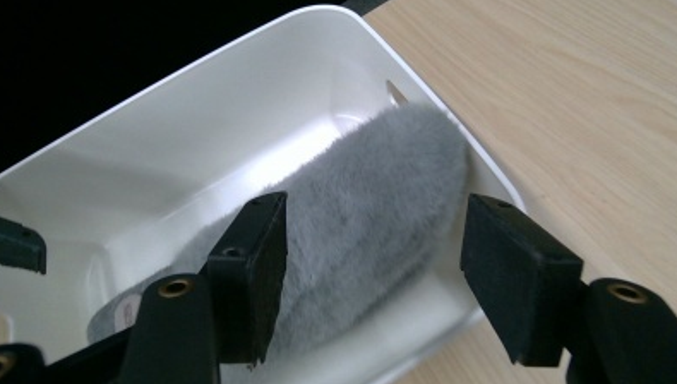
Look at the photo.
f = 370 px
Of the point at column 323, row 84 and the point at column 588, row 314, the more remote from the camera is the point at column 323, row 84.
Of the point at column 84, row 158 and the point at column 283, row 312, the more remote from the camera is the point at column 84, row 158.
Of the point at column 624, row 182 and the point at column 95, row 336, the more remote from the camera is the point at column 624, row 182.
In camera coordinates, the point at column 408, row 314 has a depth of 22.7 cm.
